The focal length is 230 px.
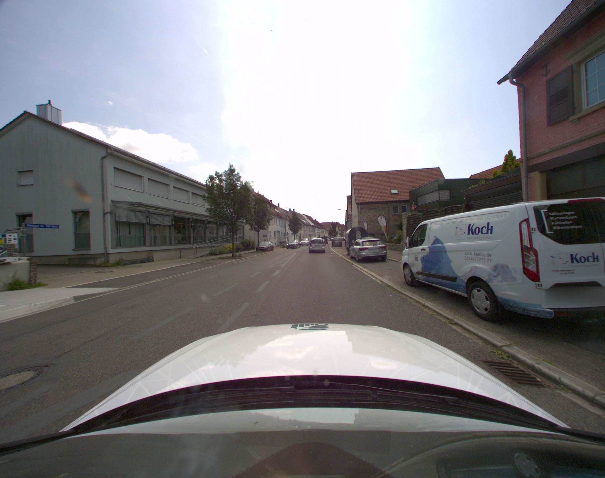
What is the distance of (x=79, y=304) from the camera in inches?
258

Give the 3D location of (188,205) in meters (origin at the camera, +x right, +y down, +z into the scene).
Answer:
(-12.60, -3.42, 24.13)

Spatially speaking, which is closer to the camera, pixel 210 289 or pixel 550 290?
pixel 550 290

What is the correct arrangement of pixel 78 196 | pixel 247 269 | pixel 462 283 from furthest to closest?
pixel 78 196 → pixel 247 269 → pixel 462 283

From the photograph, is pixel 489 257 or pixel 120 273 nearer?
pixel 489 257

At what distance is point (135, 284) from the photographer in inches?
366

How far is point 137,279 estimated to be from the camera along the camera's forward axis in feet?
35.2

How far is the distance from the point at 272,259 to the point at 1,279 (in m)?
12.6

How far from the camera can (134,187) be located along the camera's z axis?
1782 centimetres

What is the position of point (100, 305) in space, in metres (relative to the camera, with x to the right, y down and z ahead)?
(-5.72, 1.85, 6.27)

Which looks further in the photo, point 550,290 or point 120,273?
point 120,273

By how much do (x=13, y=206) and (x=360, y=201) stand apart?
3634 centimetres

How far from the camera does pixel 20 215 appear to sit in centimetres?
1620

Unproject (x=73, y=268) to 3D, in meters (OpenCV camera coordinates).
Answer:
(-14.84, 1.94, 14.40)

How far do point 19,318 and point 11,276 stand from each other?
15.7ft

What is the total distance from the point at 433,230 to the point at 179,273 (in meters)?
12.4

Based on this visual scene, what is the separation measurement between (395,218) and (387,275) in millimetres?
30020

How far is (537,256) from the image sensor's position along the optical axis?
3.23m

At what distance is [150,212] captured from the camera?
19029 millimetres

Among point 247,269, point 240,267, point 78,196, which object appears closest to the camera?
point 247,269

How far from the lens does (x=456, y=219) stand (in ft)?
15.5

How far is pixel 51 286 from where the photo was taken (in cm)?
906

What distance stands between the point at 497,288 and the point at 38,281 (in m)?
14.8
